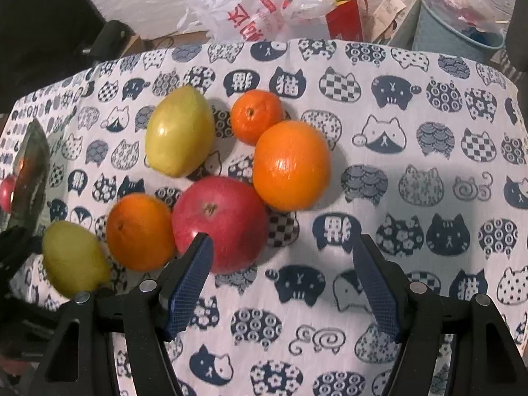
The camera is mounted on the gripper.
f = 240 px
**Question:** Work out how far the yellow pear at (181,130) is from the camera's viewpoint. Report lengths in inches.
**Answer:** Around 7.0 inches.

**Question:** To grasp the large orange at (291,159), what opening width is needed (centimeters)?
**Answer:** I'd put it at 5.1 centimeters.

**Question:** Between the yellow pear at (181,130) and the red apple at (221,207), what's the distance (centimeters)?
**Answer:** I'd say 7.4 centimeters.

